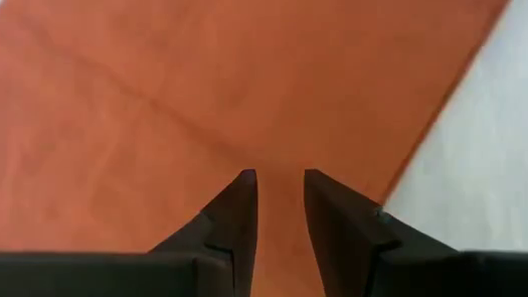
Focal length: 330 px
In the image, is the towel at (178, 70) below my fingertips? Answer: No.
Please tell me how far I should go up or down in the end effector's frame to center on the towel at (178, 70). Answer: Up by 3.0cm.
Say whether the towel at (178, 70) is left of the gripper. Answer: Yes.
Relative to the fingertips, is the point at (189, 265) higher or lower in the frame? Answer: Lower.
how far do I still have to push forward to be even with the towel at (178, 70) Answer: 6.2cm.
